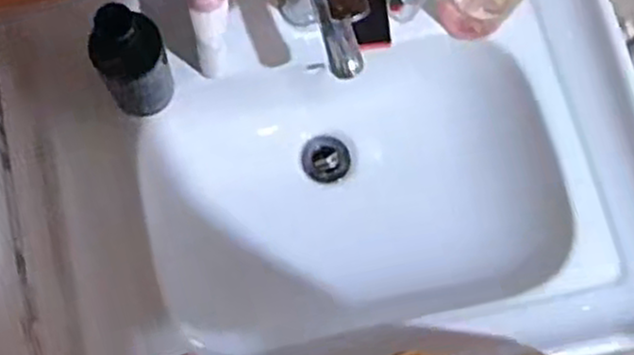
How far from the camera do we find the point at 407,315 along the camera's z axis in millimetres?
931

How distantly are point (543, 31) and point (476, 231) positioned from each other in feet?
0.77

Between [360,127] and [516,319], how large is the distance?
276mm

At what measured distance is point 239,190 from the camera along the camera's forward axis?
0.93m

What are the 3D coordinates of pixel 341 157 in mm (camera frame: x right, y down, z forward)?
(27, -25, 941)

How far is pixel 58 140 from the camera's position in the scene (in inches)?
29.20

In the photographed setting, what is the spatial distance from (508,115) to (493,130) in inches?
0.92

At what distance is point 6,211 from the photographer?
59.8cm

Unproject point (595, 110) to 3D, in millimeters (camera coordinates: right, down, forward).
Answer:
(285, -71, 827)

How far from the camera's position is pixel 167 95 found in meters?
0.77

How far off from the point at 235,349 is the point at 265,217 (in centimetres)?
23.3

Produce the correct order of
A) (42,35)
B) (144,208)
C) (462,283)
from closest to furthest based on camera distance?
(42,35) → (144,208) → (462,283)

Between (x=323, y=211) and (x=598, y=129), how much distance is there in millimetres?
322

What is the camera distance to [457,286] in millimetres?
918

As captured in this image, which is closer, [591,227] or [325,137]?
[591,227]

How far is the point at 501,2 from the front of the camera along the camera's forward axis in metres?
0.74

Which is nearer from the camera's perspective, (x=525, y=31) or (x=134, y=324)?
(x=134, y=324)

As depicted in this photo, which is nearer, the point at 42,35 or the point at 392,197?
the point at 42,35

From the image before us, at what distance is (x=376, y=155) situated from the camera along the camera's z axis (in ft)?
3.07

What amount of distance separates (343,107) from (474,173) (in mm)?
169

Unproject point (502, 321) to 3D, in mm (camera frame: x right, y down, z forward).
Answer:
(200, 157, 880)

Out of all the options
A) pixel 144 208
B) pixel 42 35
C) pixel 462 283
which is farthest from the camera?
pixel 462 283

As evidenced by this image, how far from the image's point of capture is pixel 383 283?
37.24 inches
